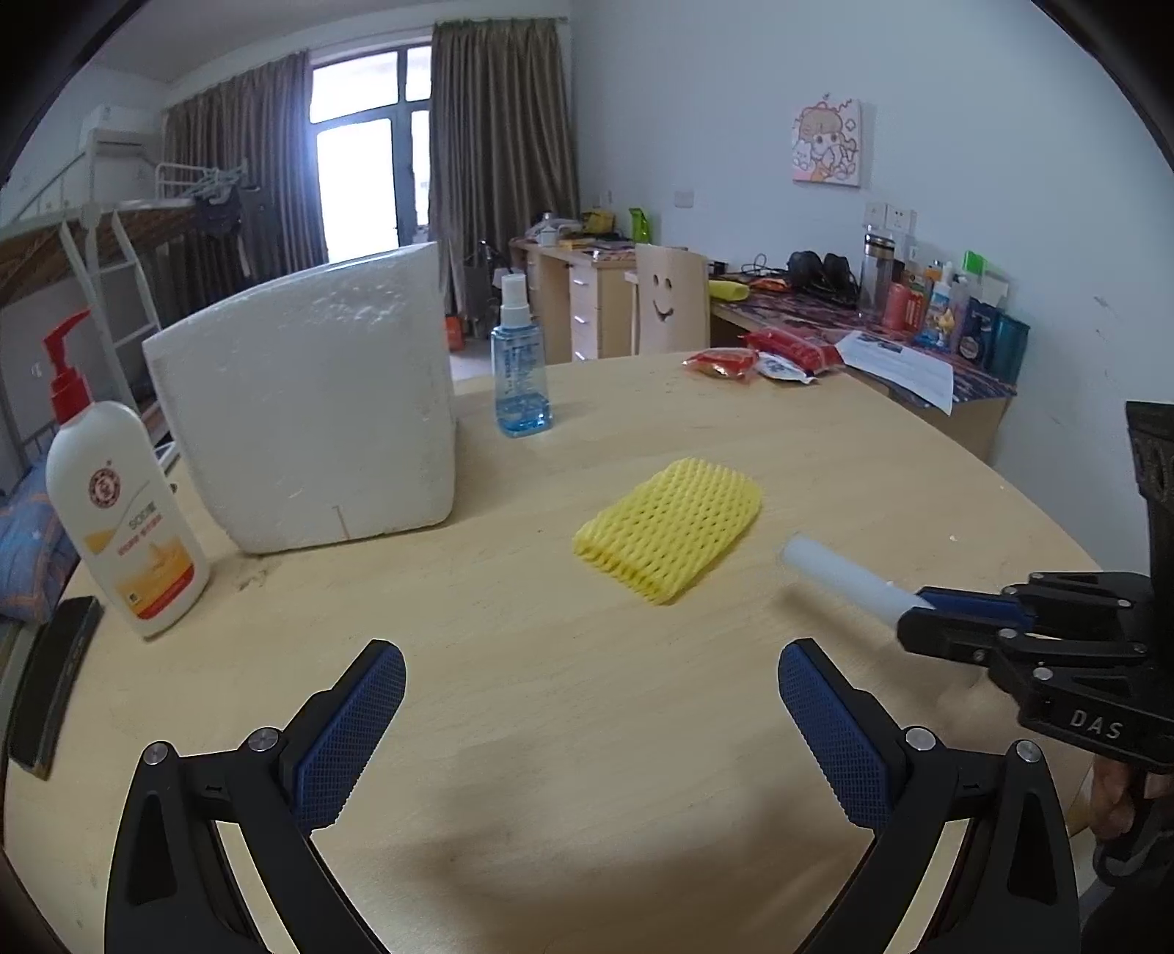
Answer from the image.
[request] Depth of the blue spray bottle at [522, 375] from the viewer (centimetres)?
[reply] The blue spray bottle at [522, 375] sits about 34 centimetres away.
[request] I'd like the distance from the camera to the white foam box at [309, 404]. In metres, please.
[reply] I'd estimate 0.20 metres.
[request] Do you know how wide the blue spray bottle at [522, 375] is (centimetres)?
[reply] Close to 4 centimetres.
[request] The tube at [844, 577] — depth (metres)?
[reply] About 0.17 metres.
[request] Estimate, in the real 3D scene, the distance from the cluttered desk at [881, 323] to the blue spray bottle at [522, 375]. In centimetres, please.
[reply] Around 90 centimetres, point to point.
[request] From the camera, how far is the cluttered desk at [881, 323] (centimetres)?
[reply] Maybe 80 centimetres.
